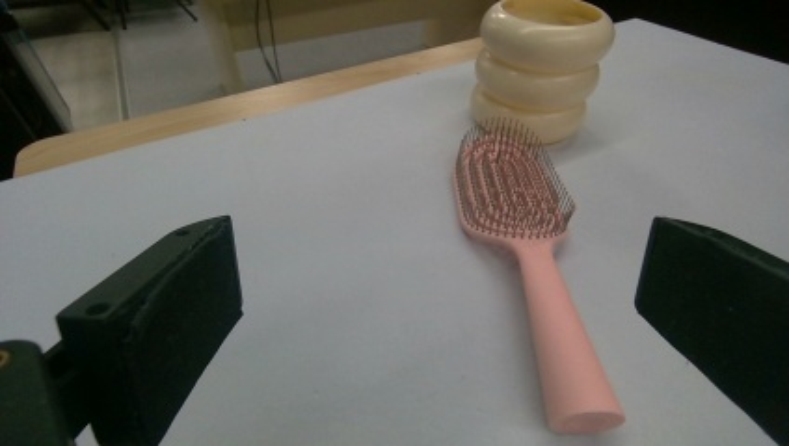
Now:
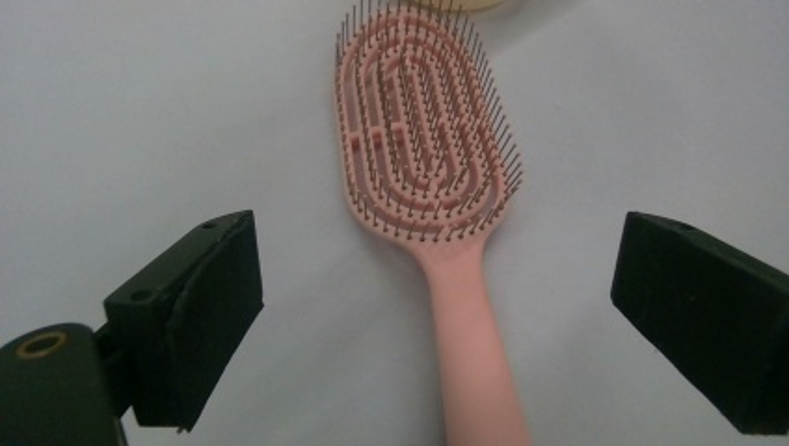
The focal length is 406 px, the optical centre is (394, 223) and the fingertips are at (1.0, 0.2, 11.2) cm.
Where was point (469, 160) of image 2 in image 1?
[539, 207]
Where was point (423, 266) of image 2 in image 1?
[513, 250]
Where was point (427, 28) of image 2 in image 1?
[512, 146]
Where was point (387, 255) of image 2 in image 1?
[488, 258]
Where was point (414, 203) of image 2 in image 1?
[505, 223]
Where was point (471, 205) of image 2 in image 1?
[542, 226]
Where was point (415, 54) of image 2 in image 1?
[505, 158]
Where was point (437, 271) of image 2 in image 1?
[524, 251]
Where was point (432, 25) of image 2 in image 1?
[515, 145]
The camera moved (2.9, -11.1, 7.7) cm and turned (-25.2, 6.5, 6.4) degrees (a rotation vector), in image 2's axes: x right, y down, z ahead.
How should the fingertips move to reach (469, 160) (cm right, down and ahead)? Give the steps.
In image 1: (539, 207)
Lens distortion: small
With the camera's turn undone = (539, 207) rotated by (25.2, -6.5, -6.4) degrees = (490, 0)
Disparity in y = 0 − 160 = -160 px
Pixels from centre = 0 − 223 = -223 px
Depth = (focal length × move down − pixels from centre × move ahead) ÷ disparity = (406 × (-11.1) − (-223) × 7.7) ÷ (-160) = (-4506.6 − (-1717.1)) ÷ (-160) = -2789.5 ÷ (-160) = 17.4 cm
Right of the camera = (x − centre x) × depth ÷ focal length = (469 − 394) × 17.4 ÷ 406 = 3.2 cm
Down from the camera = (y − centre y) × depth ÷ focal length = (160 − 223) × 17.4 ÷ 406 = -2.7 cm
From the fingertips = (right, down, depth) − fingertips = (3.2, -2.7, 17.4) − (1.0, 0.2, 11.2) = (2.2, -2.9, 6.2) cm
Between the fingers? no
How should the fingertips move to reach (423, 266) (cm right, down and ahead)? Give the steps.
In image 1: (513, 250)
Lens distortion: small
With the camera's turn undone = (513, 250) rotated by (25.2, -6.5, -6.4) degrees = (463, 54)
Disparity in y = 54 − 266 = -212 px
Pixels from centre = 54 − 223 = -169 px
Depth = (focal length × move down − pixels from centre × move ahead) ÷ disparity = (406 × (-11.1) − (-169) × 7.7) ÷ (-212) = (-4506.6 − (-1301.3)) ÷ (-212) = -3205.3 ÷ (-212) = 15.1 cm
Right of the camera = (x − centre x) × depth ÷ focal length = (423 − 394) × 15.1 ÷ 406 = 1.1 cm
Down from the camera = (y − centre y) × depth ÷ focal length = (266 − 223) × 15.1 ÷ 406 = 1.6 cm
From the fingertips = (right, down, depth) − fingertips = (1.1, 1.6, 15.1) − (1.0, 0.2, 11.2) = (0.1, 1.4, 3.9) cm
Between the fingers? no
